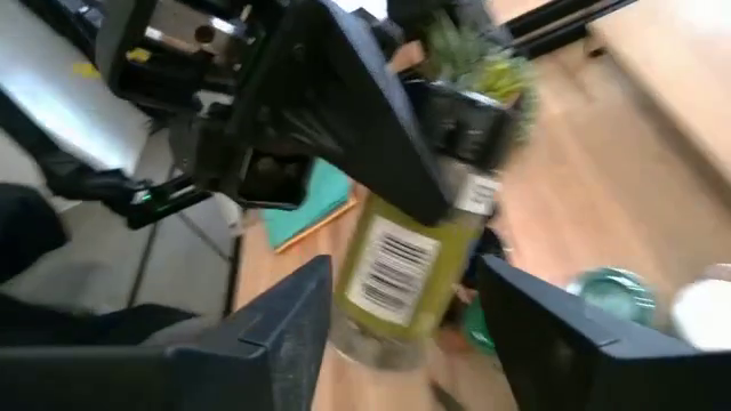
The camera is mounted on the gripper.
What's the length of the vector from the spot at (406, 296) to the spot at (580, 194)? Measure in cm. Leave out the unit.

30.6

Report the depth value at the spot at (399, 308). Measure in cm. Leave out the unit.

13.0

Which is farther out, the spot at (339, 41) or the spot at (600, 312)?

spot at (339, 41)

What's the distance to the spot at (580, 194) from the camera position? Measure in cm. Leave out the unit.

36.1

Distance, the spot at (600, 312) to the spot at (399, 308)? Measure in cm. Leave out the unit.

7.1

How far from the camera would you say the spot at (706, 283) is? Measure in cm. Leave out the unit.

20.0

